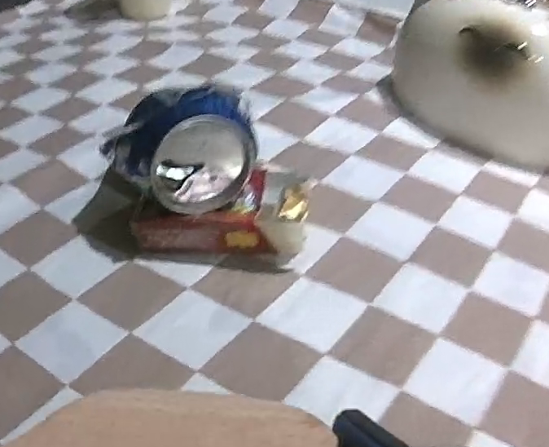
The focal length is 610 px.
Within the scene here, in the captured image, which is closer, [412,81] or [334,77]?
[412,81]

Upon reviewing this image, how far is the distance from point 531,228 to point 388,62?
24.1cm

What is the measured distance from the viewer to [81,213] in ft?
1.130

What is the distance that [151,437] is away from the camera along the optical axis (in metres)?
0.120

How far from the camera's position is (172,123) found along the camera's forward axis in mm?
284

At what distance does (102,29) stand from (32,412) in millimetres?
472

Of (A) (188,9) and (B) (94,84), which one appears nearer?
(B) (94,84)

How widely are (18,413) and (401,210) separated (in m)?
0.240

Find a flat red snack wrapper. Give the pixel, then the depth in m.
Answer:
(204,233), 0.308 m

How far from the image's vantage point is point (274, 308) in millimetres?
291

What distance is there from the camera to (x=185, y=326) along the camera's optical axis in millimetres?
278

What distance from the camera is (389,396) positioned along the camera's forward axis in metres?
0.250

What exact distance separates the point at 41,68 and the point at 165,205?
30.3cm

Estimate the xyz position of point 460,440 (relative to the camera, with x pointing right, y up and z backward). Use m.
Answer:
(0.080, -0.087, -0.234)

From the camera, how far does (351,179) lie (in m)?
0.382

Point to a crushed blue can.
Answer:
(191, 160)

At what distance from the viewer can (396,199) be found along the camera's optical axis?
1.208ft

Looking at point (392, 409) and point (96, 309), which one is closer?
point (392, 409)

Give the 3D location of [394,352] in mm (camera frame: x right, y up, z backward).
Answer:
(56, -58, -271)

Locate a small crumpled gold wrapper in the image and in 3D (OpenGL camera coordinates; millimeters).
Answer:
(293, 202), at (11, 11, -333)
